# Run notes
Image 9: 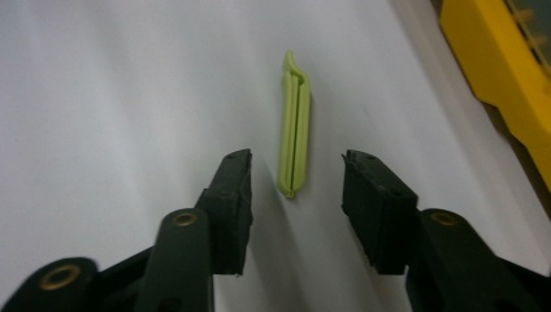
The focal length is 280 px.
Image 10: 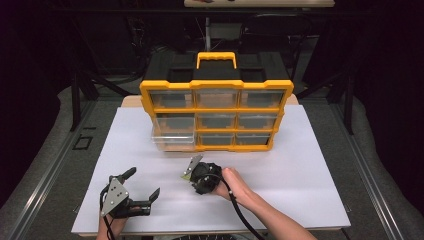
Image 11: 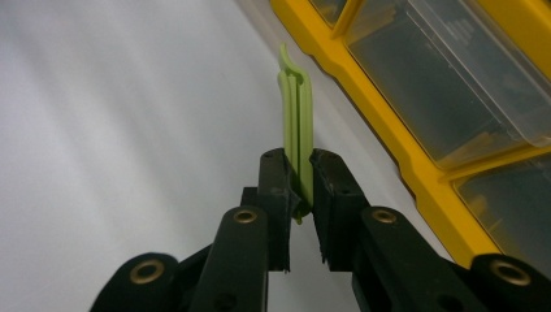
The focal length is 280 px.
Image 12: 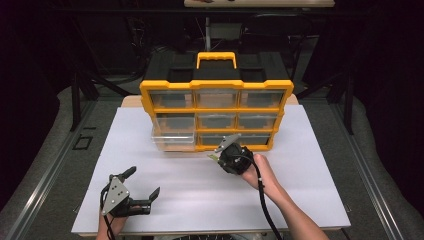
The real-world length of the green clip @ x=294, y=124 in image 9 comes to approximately 60 millimeters.
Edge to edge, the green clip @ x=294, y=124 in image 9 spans 11 millimeters.
